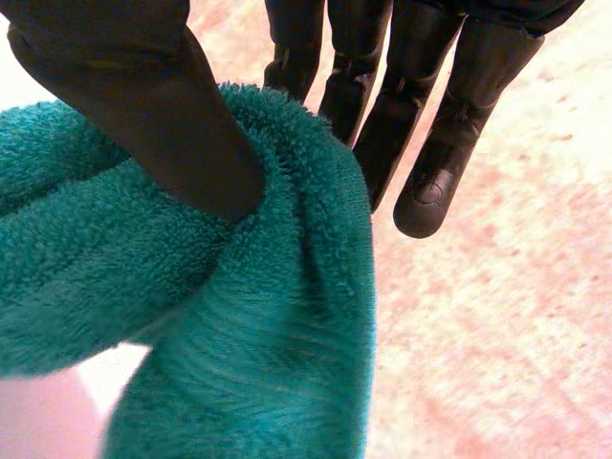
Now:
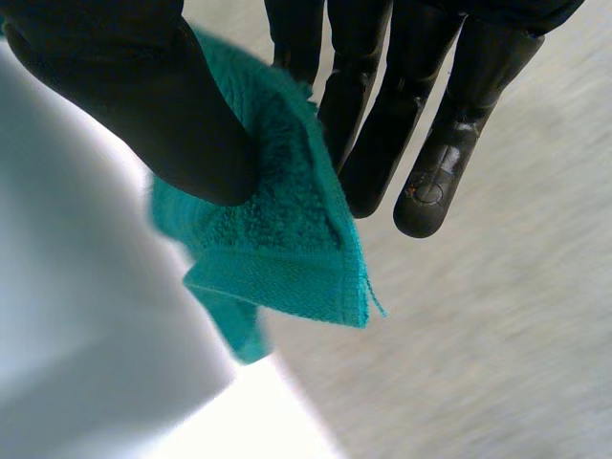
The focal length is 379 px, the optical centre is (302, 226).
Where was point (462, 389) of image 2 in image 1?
out of view
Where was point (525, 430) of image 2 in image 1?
out of view
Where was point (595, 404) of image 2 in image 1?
out of view
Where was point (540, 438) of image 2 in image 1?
out of view
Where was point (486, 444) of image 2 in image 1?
out of view
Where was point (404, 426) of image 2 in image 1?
out of view
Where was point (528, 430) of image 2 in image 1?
out of view
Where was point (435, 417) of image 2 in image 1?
out of view
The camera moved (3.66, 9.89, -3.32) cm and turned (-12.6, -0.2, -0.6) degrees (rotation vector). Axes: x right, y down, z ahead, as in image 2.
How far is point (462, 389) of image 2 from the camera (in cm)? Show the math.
Match in image 1: out of view, so can't triangulate
Estimated depth: about 61.6 cm
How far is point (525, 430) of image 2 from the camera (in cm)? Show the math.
Match in image 1: out of view, so can't triangulate
Estimated depth: about 59.2 cm
